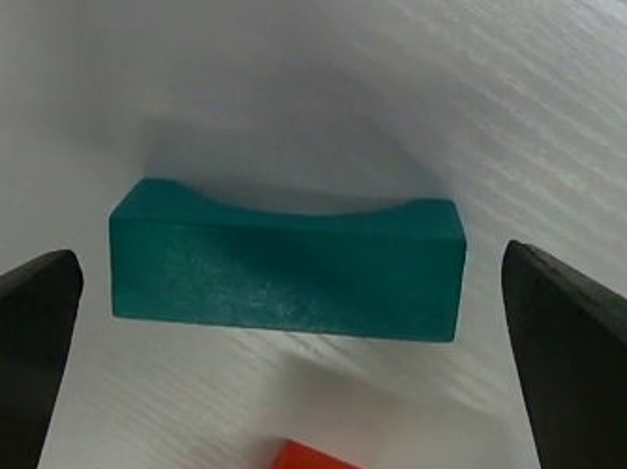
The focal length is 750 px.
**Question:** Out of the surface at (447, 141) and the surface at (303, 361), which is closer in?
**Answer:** the surface at (447, 141)

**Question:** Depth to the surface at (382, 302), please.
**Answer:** 15.9 centimeters

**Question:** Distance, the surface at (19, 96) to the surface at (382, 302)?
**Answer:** 9.6 centimeters

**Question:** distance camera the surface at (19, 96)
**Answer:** 17.1 centimeters

